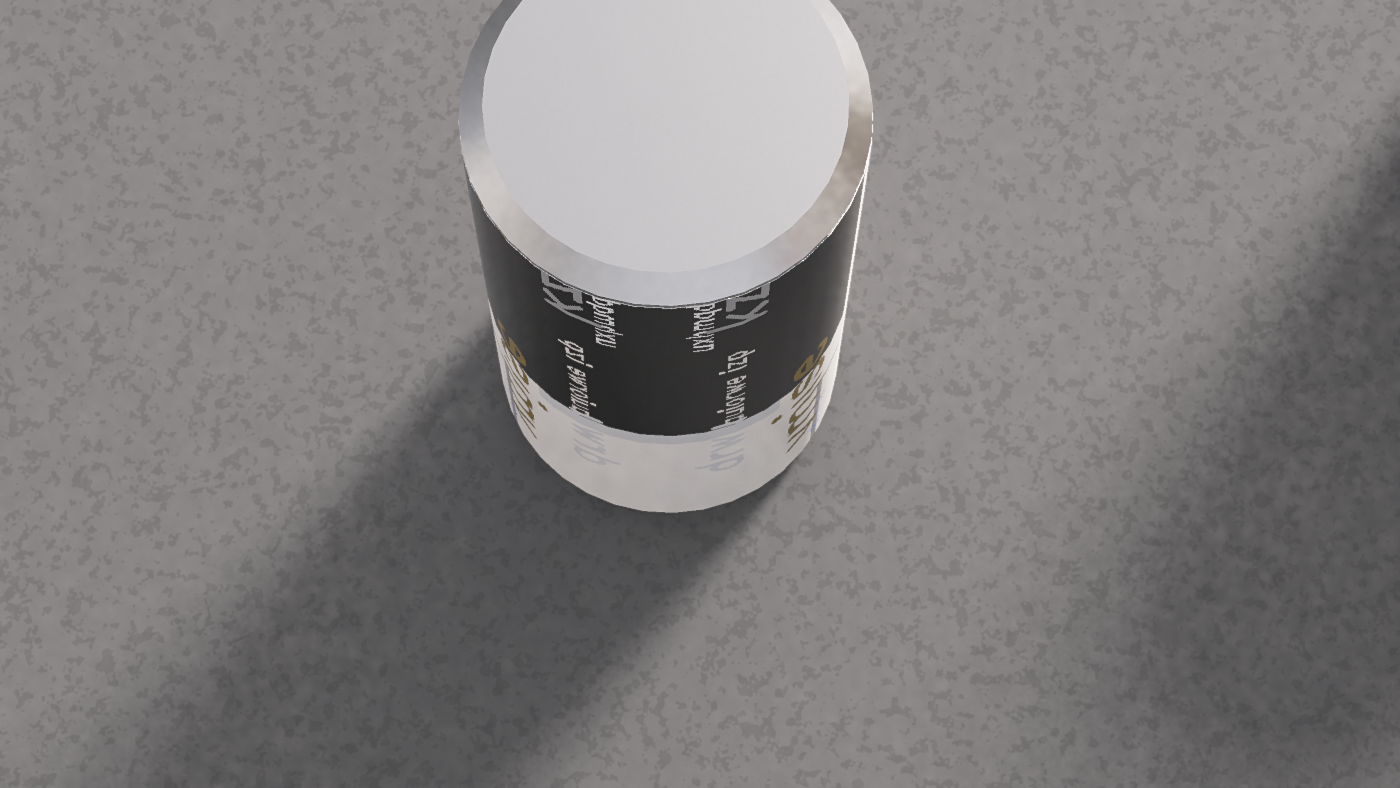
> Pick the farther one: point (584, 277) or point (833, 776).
point (833, 776)
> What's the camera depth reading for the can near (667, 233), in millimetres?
442 mm
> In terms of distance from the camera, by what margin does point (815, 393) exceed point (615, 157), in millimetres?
81 mm
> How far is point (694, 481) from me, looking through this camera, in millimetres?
531 mm
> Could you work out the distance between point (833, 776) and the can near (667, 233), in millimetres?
140 mm
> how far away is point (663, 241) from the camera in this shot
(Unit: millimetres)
441 mm
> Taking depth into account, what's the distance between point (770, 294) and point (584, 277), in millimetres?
30 mm
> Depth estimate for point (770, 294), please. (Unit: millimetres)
450 mm
